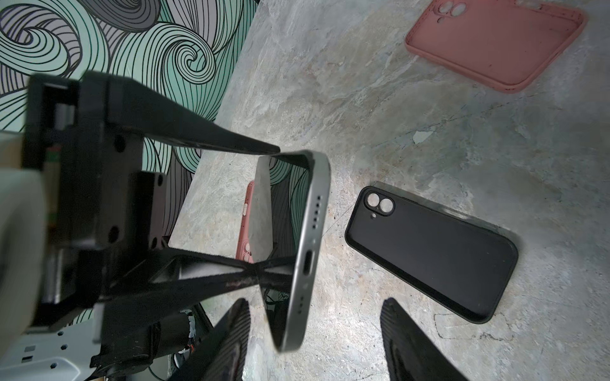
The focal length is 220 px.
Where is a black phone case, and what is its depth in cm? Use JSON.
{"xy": [450, 257], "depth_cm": 20.5}
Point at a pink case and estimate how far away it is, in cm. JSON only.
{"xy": [496, 44], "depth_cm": 22.2}
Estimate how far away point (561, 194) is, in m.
0.171
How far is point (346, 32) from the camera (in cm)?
36.4
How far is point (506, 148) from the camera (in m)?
0.199
